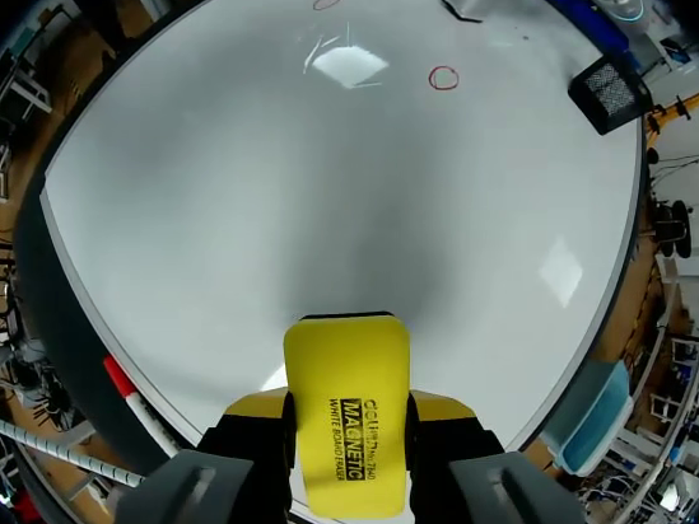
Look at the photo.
Which is closer: the spot at pixel (517,272), the yellow rectangular eraser near (346,411)?
Answer: The yellow rectangular eraser near (346,411)
Measure how far the spot at pixel (201,159) and the spot at pixel (555,213) are from each other.
Answer: About 28.5 centimeters
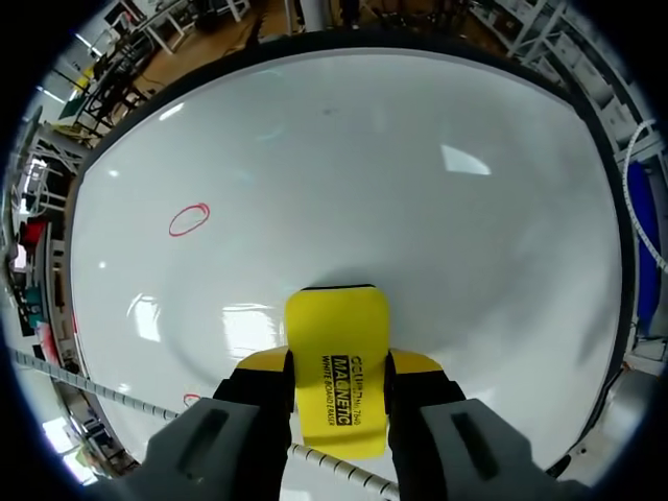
Which is closer: the spot at pixel (231,314), the yellow eraser near (337,323)?
Answer: The yellow eraser near (337,323)
Measure how far the yellow eraser near (337,323) and the spot at pixel (340,402) are from each other.
Answer: About 4.0 centimeters
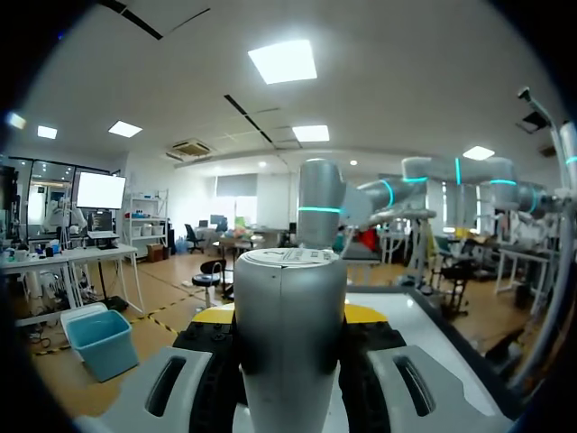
Measure how far the spot at pixel (372,69) and the spot at pixel (185,177) are from each other.
Answer: About 533.0 centimeters
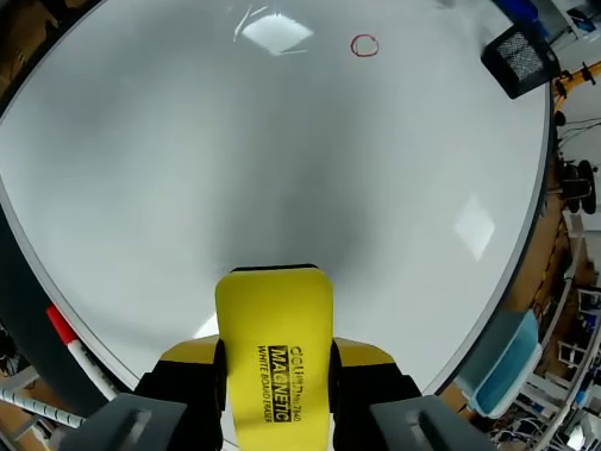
Measure how far the yellow eraser near (274,358) and the spot at pixel (205,358) are from each other.
Answer: About 2.7 centimeters
